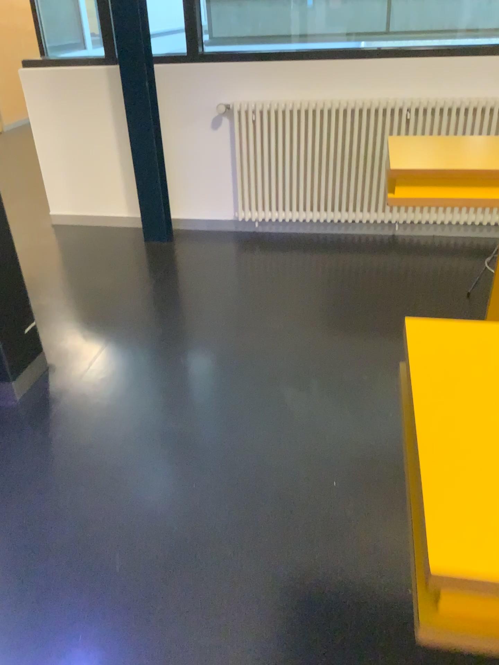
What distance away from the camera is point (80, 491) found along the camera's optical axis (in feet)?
6.04

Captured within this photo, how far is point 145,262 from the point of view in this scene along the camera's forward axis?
138 inches

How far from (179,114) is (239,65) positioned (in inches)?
19.4

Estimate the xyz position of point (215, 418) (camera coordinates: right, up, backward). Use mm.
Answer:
(-126, -359, -2145)

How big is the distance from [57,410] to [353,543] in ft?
4.16

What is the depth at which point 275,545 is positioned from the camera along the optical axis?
1.62m

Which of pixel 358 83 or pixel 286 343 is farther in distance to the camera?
pixel 358 83

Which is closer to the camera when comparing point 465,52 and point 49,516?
point 49,516

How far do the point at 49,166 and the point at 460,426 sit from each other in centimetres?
387

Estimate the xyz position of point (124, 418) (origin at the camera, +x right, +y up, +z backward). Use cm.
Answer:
(-48, -36, -217)

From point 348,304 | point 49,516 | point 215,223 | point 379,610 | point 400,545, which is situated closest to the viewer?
point 379,610

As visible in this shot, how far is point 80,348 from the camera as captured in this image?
262 cm

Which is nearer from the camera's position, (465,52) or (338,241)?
(465,52)

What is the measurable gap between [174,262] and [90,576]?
2227 millimetres

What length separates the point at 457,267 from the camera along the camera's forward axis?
3.21 m

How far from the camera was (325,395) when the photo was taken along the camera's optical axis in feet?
7.35

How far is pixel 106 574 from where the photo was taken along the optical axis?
1.57 meters

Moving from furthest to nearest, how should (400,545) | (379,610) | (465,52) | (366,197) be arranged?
(366,197), (465,52), (400,545), (379,610)

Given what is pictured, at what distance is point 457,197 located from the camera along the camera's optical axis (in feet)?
5.74

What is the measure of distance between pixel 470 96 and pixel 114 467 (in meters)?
2.81

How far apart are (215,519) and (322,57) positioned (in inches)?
108

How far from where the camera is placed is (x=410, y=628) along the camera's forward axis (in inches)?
54.6

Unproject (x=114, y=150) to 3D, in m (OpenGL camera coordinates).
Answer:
(-0.91, 1.19, -3.78)
